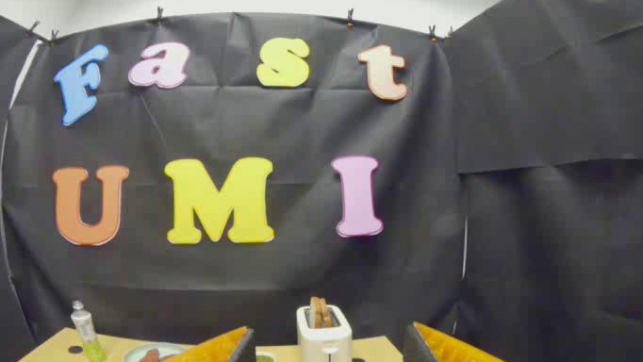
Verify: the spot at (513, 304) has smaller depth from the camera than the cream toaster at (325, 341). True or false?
False.

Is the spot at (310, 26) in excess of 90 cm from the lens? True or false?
True.

